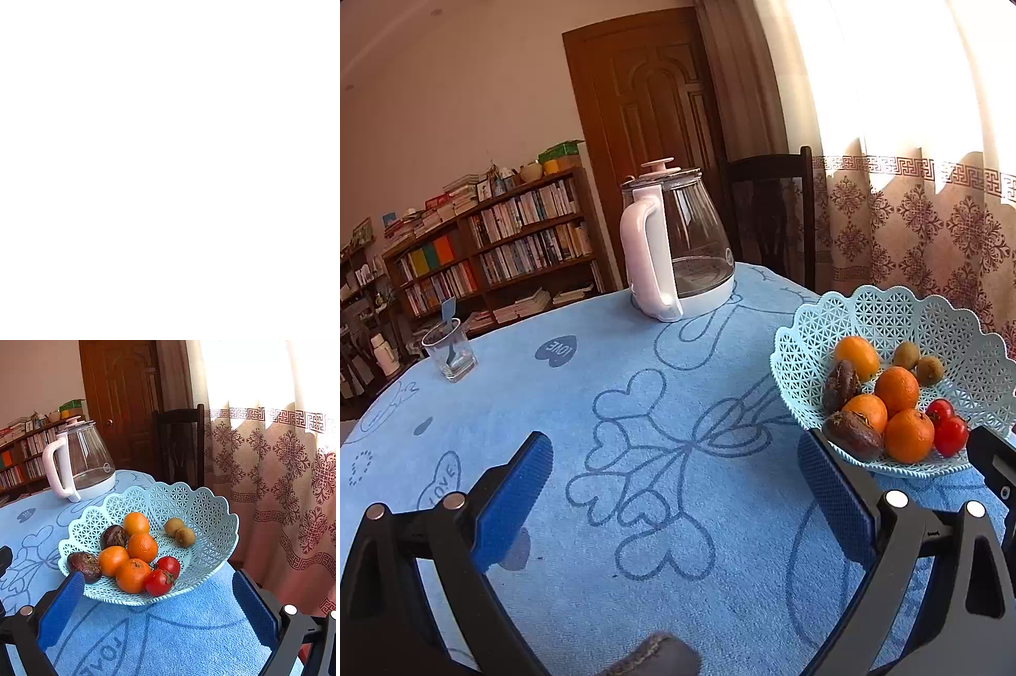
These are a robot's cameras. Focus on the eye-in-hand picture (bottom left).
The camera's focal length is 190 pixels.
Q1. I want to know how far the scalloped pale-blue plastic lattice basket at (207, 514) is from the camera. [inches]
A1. Estimated at 10.0 in.

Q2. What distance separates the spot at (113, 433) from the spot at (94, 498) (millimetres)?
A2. It's about 1650 mm.

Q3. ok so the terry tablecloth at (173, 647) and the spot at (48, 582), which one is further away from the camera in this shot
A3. The spot at (48, 582) is further.

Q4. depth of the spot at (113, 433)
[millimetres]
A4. 1824 mm.

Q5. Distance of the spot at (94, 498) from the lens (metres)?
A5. The spot at (94, 498) sits about 0.427 m away.

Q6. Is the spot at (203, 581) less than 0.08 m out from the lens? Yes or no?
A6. no

